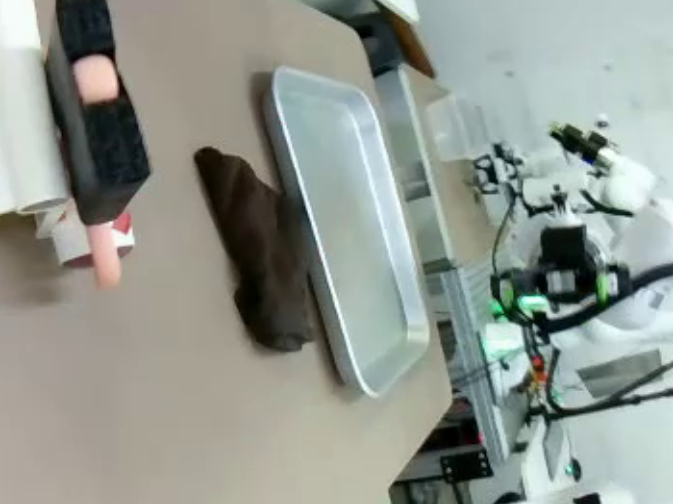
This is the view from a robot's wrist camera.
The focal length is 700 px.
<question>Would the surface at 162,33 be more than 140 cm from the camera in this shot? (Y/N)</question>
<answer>N</answer>
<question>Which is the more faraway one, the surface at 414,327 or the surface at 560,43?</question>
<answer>the surface at 560,43</answer>
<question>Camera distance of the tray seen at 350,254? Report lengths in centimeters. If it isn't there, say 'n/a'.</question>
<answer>~83 cm</answer>
